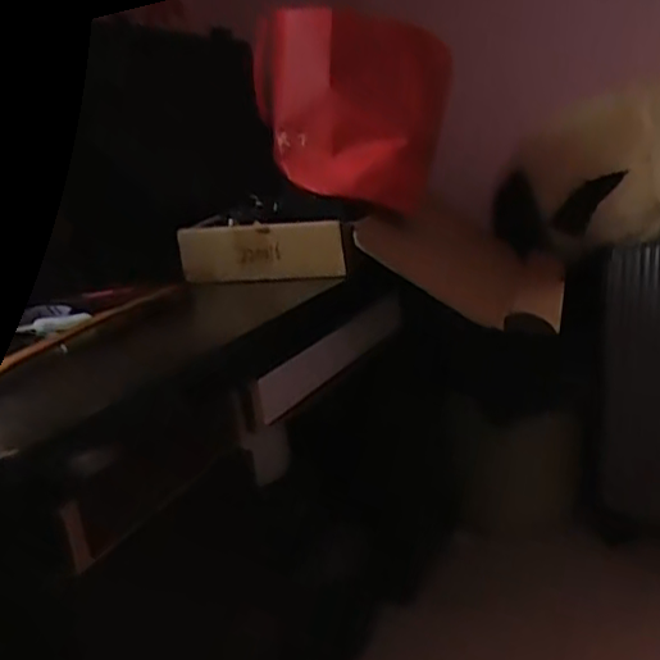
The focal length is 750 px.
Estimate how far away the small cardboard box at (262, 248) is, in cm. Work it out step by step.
Edge pixels: (179, 254), (344, 249)
Physical size ≈ 24.8 cm
Apparent size = √((344 − 179)² + (254 − 249)²) = 165 px
Depth = focal length × physical size ÷ apparent size = 750 × 24.8 ÷ 165 = 112.7 cm
